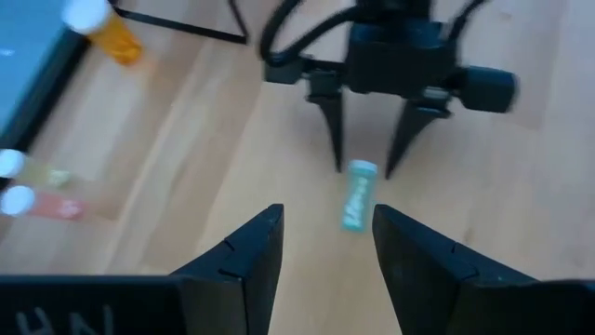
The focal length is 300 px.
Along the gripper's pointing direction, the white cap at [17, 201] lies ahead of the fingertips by 14.1 cm.
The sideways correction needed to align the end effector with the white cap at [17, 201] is 26.1 cm to the left.
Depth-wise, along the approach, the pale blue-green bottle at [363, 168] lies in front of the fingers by 17.3 cm.
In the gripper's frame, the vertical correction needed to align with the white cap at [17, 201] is 6.0 cm down.
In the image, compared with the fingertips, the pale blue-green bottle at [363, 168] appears higher.
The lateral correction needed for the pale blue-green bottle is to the right.
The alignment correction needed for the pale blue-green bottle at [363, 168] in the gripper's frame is 4.9 cm to the right and 4.0 cm down.
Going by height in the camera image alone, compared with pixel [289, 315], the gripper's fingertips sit higher.
